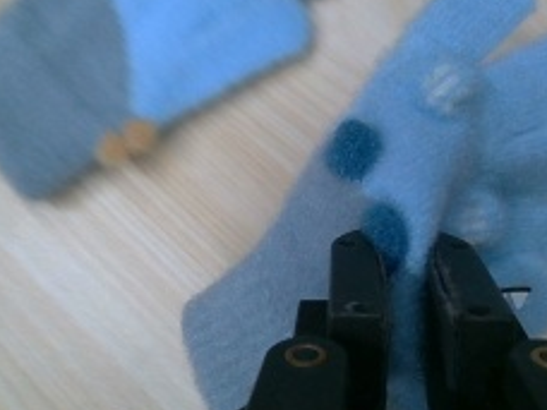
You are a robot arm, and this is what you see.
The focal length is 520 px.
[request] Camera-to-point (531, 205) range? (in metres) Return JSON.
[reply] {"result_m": 0.094}
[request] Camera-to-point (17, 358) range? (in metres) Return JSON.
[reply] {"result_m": 0.172}
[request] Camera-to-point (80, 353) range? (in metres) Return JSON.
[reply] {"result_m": 0.169}
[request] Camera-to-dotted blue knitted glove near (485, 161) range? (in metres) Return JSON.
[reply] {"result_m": 0.090}
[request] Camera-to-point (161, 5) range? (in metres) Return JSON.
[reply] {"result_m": 0.175}
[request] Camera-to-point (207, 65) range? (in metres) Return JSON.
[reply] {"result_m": 0.170}
